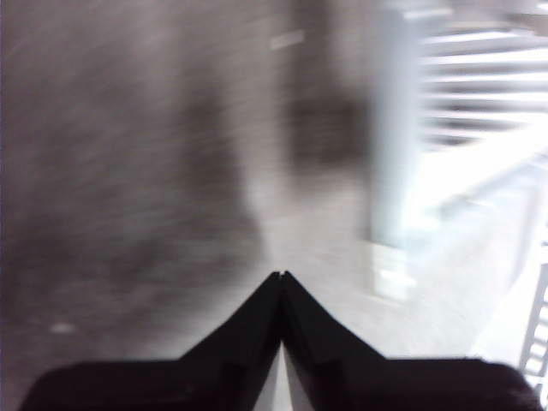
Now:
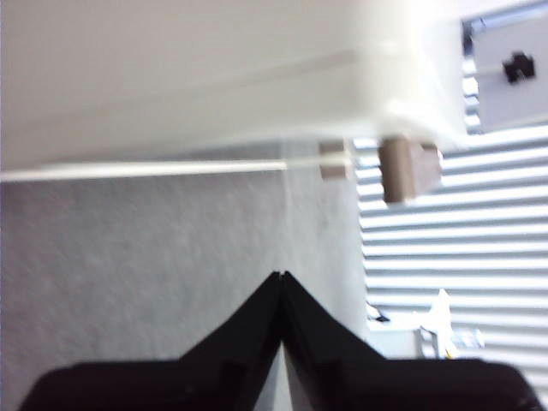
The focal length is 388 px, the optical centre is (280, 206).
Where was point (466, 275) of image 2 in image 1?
out of view
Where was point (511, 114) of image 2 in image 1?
out of view
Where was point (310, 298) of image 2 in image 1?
on the gripper
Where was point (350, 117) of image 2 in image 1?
moved
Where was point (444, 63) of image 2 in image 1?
out of view
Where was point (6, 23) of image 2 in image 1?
out of view
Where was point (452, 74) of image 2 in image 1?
out of view
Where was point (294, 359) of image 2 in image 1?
on the gripper
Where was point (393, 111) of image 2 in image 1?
moved
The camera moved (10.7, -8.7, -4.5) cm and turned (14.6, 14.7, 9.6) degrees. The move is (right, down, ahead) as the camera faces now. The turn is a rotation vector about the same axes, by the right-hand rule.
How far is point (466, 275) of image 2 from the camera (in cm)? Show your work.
Match in image 1: out of view, so can't triangulate
Estimated depth ≈ 147.5 cm
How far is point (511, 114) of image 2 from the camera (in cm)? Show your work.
Match in image 1: out of view, so can't triangulate
Estimated depth ≈ 101.2 cm
